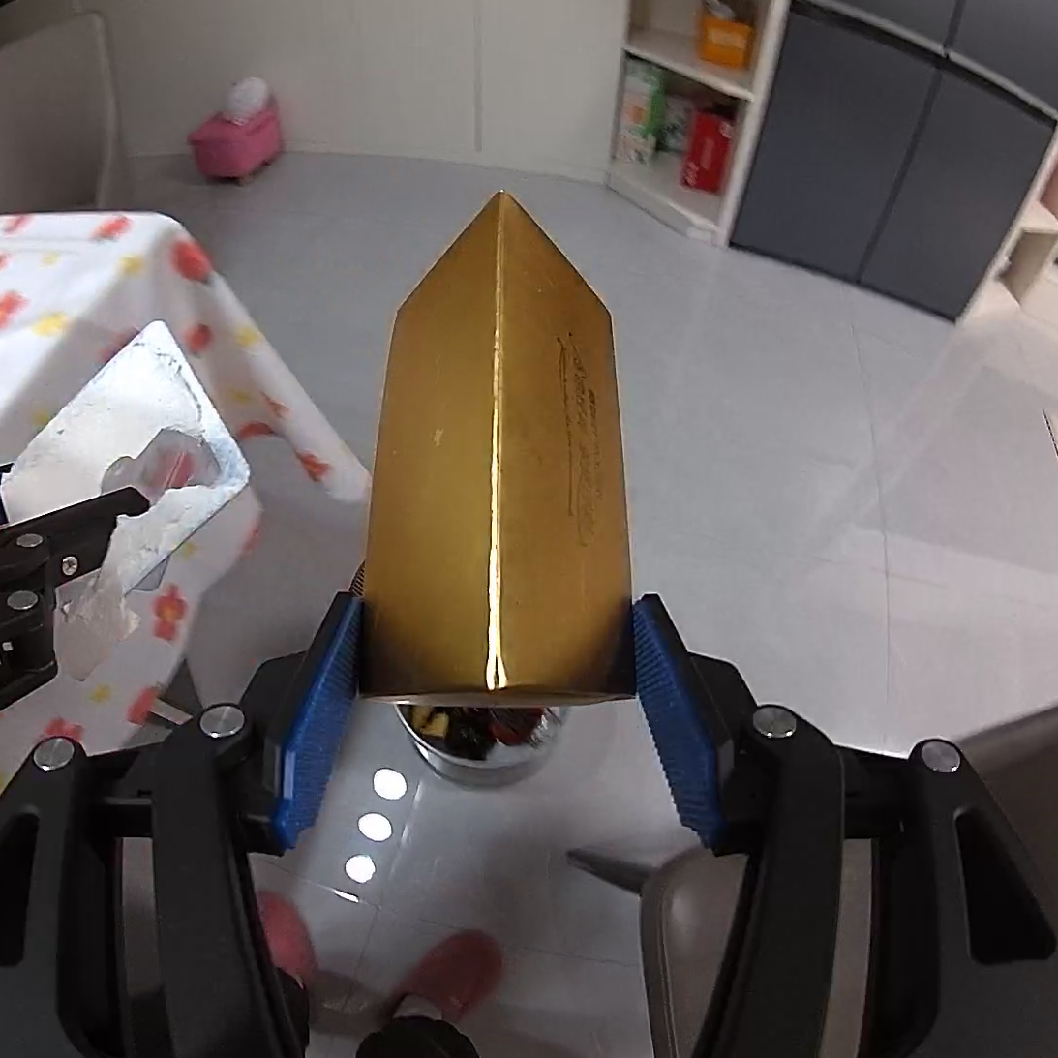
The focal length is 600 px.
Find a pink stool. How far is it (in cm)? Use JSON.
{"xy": [226, 148], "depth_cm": 167.9}
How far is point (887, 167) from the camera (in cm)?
119.0
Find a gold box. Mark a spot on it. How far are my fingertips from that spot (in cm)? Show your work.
Where the fingertips would meet: pixel (500, 623), depth ~ 12.9 cm
Gold box: pixel (499, 563), depth ~ 8.9 cm
Forward = object depth - fingertip depth = 8.9 - 12.9 = -4.0 cm
Right of the fingertips ~ 0.0 cm
Down from the fingertips ~ -2.1 cm
Straight-line distance = sqrt(forward**2 + right**2 + down**2) = sqrt((-4.0)**2 + 0.0**2 + (-2.1)**2) = 4.5 cm
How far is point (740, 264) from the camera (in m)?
1.541
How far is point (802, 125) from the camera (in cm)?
120.1
